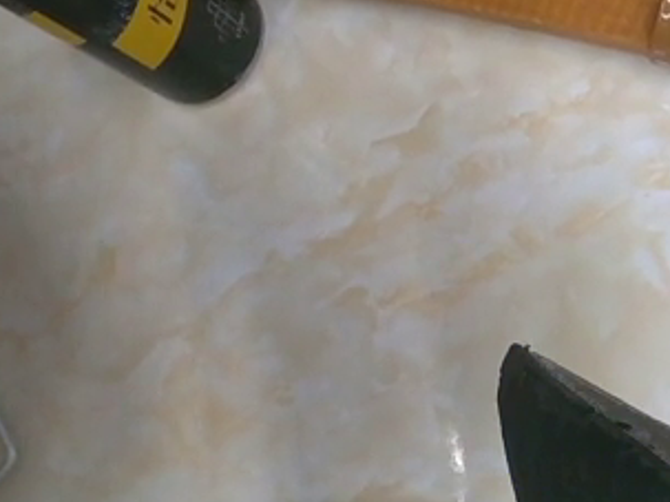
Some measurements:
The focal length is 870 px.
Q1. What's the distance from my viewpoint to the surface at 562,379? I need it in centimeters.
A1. The camera is 13.2cm from the surface at 562,379.

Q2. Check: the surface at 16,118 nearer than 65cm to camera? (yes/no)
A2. Yes

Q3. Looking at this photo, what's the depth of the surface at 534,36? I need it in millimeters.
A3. I'd say 309mm.

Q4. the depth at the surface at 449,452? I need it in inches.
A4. Its depth is about 11.6in.

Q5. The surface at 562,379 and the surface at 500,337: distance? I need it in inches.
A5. Approximately 6.5in.

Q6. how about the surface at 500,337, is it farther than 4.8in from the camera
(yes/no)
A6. Yes

